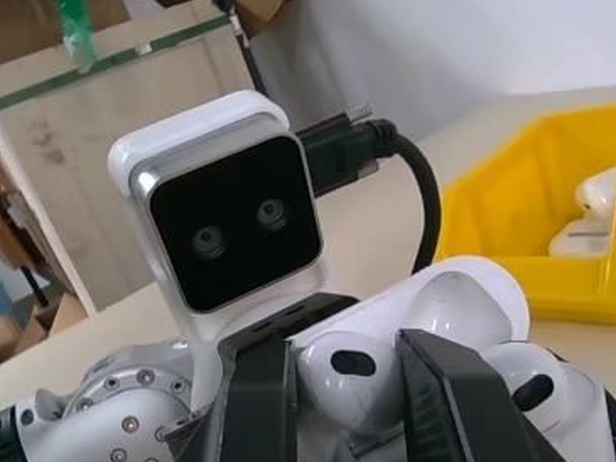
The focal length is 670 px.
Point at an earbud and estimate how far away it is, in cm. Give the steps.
Pixel: (534, 375)
Edges: (510, 343), (564, 418)
Size in pixels = √((564 - 510)² + (418 - 343)²) = 92 px
Actual size ≈ 1.4 cm
Distance from the camera = focal length · actual size / size in pixels = 670 · 1.4 / 92 = 10.2 cm
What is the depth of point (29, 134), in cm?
87.1
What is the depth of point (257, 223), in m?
0.169
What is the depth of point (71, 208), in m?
0.907
